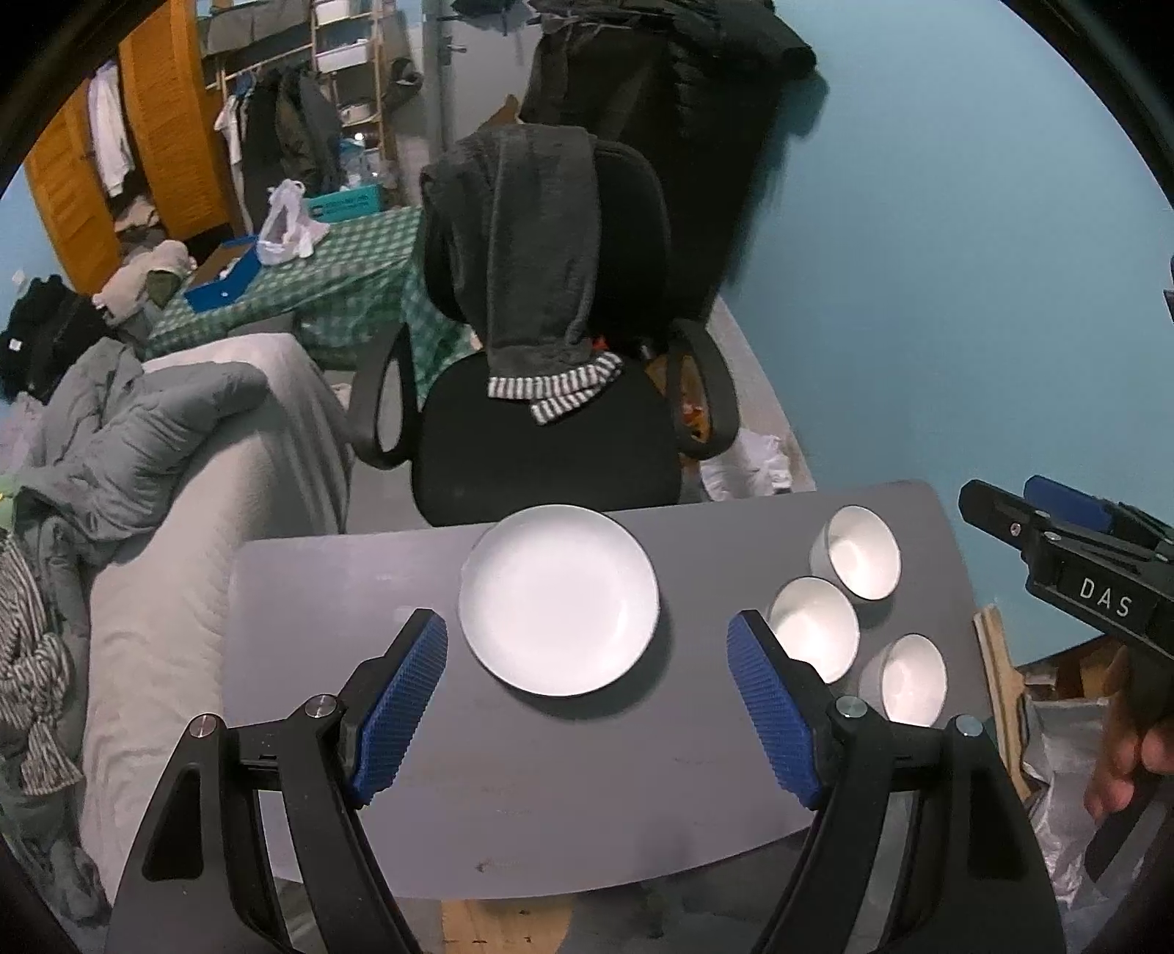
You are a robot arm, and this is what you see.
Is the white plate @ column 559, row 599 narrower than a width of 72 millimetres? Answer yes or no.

No

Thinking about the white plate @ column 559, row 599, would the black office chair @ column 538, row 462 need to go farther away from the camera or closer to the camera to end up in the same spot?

Closer

